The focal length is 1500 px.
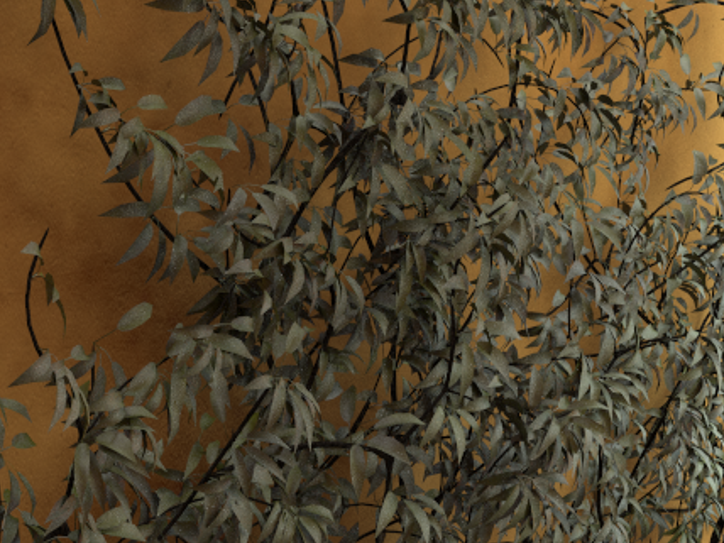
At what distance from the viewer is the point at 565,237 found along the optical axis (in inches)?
105

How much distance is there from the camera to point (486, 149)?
259 centimetres

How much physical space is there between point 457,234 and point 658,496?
1478 millimetres

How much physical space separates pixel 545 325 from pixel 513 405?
0.53m

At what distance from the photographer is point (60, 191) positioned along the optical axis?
7.63ft

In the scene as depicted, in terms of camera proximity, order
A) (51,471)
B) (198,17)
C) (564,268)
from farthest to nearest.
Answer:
(564,268)
(198,17)
(51,471)

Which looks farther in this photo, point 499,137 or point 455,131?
point 499,137

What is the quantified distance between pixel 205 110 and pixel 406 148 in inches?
16.0

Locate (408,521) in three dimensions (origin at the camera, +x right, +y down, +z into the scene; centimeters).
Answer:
(7, 39, 230)

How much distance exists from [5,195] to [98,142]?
0.19 meters

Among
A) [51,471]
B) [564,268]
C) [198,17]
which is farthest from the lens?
[564,268]

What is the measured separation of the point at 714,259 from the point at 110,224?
1307 mm

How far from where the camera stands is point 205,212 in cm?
210

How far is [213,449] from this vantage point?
2.10 meters

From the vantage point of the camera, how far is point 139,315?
82.6 inches

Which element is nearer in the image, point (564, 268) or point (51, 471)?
point (51, 471)

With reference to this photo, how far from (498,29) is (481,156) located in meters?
0.23

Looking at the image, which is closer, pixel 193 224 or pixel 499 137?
pixel 193 224

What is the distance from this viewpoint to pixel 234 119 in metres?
2.59

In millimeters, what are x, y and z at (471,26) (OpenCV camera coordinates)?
(205, -458, 2817)

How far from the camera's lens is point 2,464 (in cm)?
186

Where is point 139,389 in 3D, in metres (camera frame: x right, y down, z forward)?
(-0.28, 0.15, 1.88)

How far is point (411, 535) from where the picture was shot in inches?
93.5
